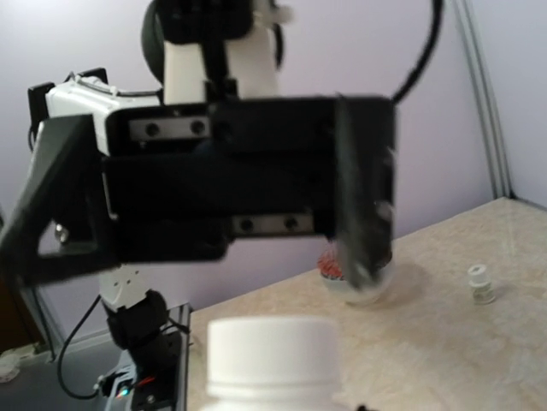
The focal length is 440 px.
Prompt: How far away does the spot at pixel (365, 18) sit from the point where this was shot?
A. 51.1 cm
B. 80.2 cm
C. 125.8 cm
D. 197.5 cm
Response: B

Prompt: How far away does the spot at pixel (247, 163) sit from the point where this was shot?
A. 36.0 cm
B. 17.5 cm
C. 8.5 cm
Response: B

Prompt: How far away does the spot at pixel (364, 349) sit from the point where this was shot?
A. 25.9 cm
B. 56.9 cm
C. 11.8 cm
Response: B

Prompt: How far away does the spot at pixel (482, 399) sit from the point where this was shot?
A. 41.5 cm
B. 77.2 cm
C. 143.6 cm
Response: A

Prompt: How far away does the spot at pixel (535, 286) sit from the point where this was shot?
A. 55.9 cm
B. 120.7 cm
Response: A

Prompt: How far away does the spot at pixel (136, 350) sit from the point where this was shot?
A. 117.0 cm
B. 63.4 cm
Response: B

